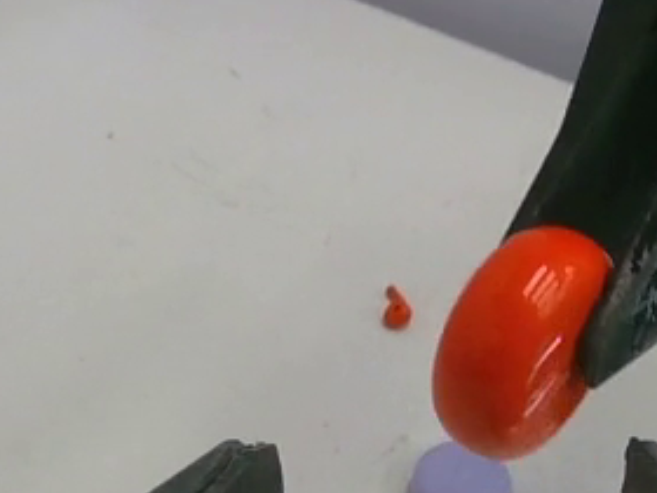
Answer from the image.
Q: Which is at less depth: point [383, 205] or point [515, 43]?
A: point [383, 205]
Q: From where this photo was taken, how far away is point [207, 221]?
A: 59 cm
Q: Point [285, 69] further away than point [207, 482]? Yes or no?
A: yes
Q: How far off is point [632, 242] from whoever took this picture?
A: 18 cm
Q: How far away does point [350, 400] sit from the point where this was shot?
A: 49 cm
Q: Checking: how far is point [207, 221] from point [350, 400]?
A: 16 cm
